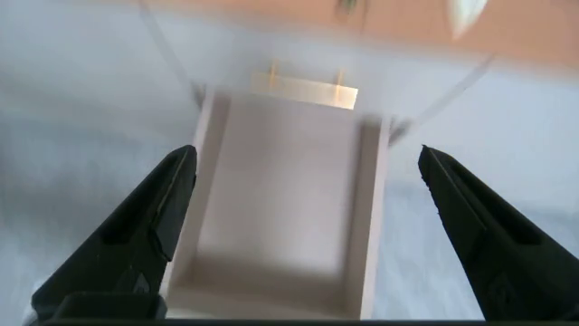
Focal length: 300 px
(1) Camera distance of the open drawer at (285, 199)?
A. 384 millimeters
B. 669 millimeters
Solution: B
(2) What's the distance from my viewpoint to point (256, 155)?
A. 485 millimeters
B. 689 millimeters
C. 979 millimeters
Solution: B
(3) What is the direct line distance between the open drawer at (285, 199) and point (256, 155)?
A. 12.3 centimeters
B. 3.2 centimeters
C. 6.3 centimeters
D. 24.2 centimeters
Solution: A
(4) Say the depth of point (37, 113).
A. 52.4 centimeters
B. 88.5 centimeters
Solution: B
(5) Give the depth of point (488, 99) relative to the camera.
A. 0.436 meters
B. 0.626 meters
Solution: A
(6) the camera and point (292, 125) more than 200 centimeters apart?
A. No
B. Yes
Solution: A
